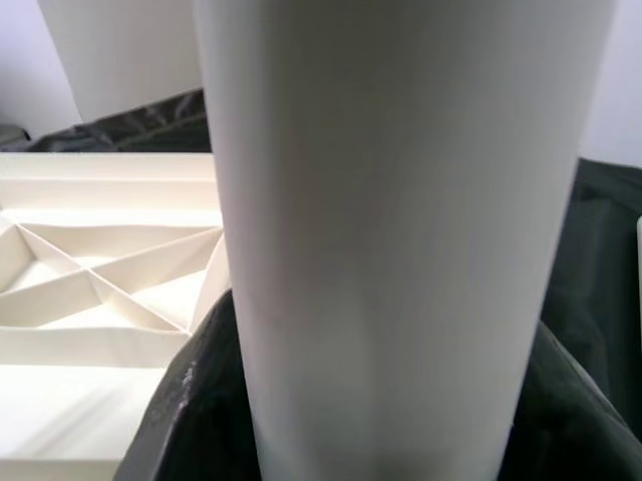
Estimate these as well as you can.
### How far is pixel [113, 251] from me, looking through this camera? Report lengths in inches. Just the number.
11.4

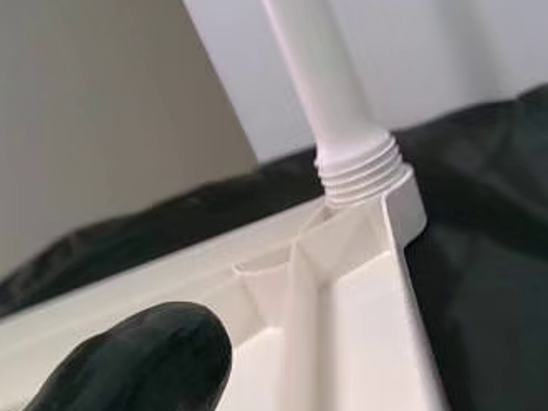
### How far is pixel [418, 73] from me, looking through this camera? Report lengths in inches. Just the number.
19.5

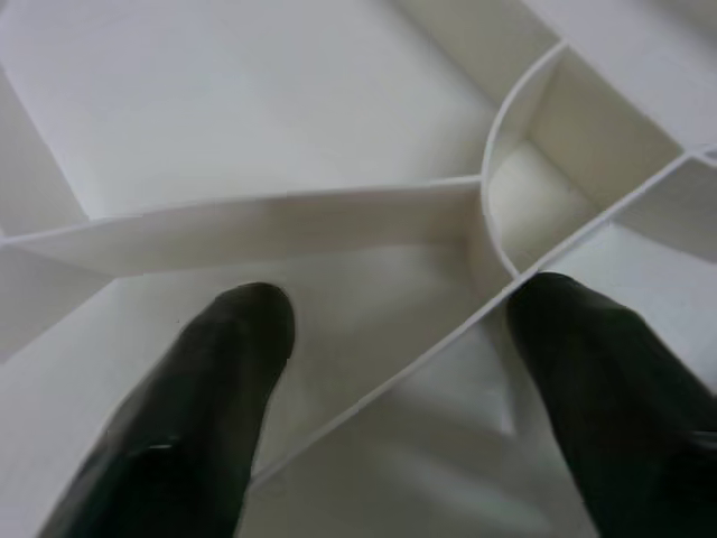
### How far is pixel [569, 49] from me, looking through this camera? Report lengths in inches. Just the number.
3.4

